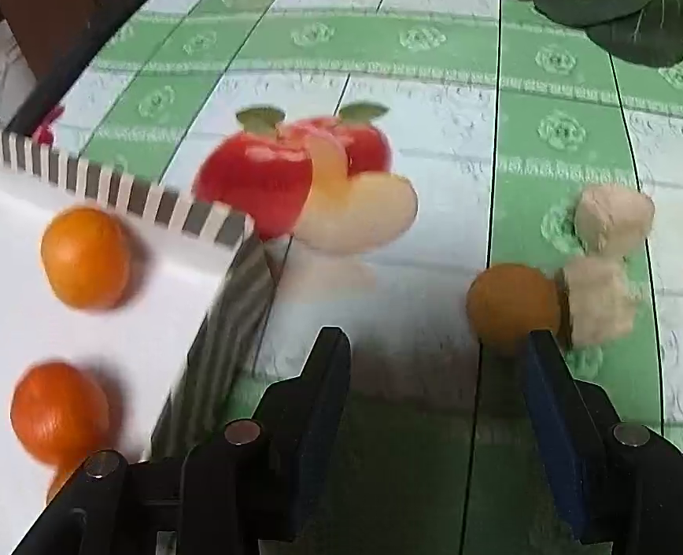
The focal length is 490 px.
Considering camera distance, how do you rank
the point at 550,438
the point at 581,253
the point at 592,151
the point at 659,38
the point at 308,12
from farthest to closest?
the point at 308,12 → the point at 659,38 → the point at 592,151 → the point at 581,253 → the point at 550,438

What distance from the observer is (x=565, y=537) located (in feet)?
0.359

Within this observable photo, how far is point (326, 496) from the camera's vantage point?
12.7cm

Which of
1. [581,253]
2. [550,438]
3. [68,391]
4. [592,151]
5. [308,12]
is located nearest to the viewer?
[550,438]

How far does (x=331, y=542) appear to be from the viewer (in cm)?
12.0

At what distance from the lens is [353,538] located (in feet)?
0.393

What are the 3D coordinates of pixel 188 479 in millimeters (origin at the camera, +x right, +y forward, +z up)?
(-27, 73, -34)

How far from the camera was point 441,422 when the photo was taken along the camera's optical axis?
0.436 feet

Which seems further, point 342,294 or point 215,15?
point 215,15

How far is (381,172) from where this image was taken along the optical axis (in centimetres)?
18.0

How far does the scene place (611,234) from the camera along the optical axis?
0.442ft

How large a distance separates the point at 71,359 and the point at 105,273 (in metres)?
0.036

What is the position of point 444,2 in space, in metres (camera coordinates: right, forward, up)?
(0.054, 0.238, 0.155)

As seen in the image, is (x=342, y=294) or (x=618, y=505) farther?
(x=342, y=294)

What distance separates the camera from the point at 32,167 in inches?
6.47

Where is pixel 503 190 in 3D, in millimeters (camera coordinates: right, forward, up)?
(59, 169, 32)

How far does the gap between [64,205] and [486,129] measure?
174 millimetres

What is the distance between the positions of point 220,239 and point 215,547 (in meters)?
0.099

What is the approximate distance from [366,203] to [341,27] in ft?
0.401

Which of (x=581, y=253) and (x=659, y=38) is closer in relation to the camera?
(x=581, y=253)

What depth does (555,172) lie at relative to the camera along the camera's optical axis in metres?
0.169

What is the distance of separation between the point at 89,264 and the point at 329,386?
9.0 cm

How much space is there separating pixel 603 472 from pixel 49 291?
185mm
